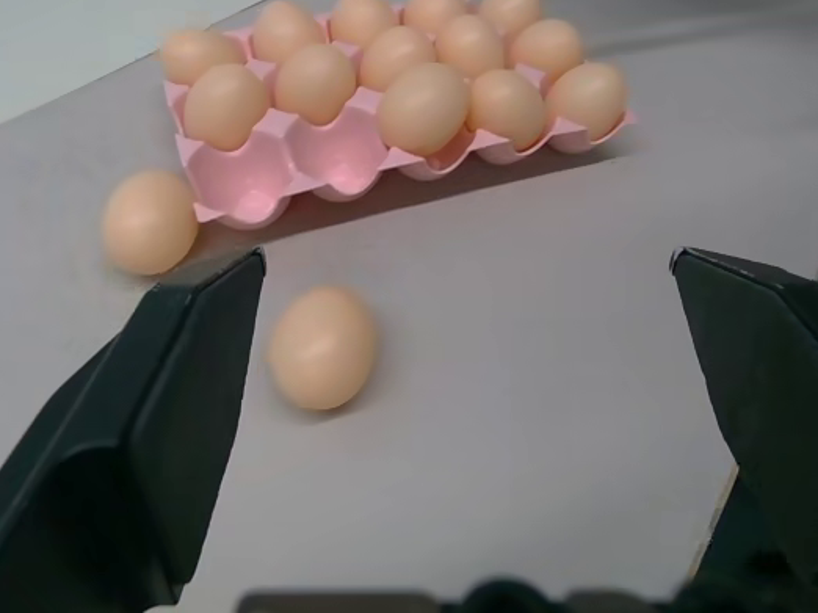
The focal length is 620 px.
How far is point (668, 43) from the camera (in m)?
0.423
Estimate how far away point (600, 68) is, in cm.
31.7
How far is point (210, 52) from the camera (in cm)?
31.1
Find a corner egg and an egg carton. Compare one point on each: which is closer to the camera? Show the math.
Corner egg: at (287, 29), depth ~ 32.5 cm
Egg carton: at (290, 157), depth ~ 28.5 cm
Comparison: 28.5 < 32.5
Closer to the camera: egg carton
